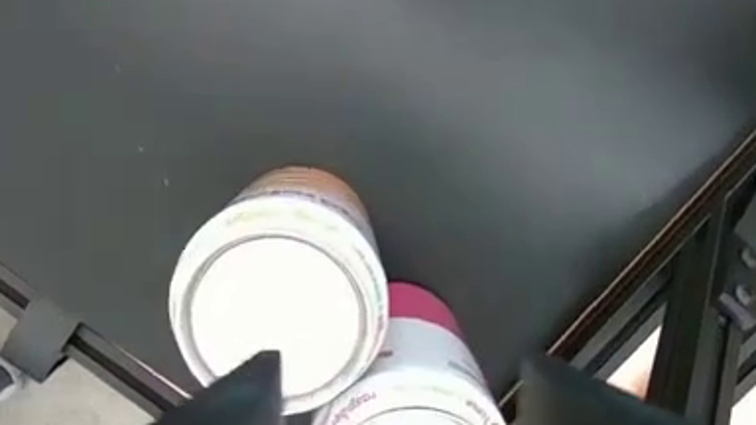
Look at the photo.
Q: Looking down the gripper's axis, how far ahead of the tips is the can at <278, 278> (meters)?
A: It's 0.087 m.
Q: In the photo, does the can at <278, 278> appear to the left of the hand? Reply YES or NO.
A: YES
